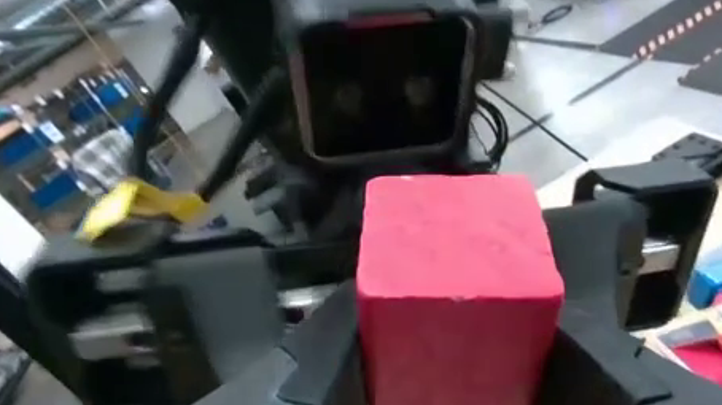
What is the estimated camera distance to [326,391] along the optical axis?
0.064 meters

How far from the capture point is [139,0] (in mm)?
4927

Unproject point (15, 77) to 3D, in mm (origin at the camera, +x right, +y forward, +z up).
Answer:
(-3087, 4830, 1122)

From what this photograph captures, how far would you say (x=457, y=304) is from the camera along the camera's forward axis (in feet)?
0.244

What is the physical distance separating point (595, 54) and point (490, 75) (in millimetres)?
3791

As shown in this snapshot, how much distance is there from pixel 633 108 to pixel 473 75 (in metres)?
2.866

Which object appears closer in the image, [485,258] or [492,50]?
[485,258]

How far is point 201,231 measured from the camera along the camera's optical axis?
5.40 inches

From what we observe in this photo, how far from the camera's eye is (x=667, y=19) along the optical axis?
3.314 meters

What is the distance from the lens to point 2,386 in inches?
142.78

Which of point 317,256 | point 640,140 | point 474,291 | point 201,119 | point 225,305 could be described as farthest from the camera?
point 201,119

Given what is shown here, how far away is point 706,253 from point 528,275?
406 mm

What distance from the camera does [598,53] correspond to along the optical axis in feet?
11.289

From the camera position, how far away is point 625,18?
12.283 ft

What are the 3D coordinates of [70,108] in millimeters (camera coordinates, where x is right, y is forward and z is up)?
(-2703, 5010, 874)

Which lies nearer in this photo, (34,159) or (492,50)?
(492,50)

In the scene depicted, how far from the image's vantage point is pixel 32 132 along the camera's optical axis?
4893 millimetres

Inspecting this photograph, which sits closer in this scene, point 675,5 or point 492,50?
point 492,50

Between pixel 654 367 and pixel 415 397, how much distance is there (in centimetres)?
4.0

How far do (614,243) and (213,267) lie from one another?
0.097 metres

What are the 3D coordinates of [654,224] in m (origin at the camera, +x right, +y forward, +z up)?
(0.091, 0.152, -0.007)

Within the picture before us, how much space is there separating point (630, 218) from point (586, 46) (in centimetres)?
405.0

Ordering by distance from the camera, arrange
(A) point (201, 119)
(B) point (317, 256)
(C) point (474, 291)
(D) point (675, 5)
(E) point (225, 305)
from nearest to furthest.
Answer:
(C) point (474, 291) < (E) point (225, 305) < (B) point (317, 256) < (D) point (675, 5) < (A) point (201, 119)
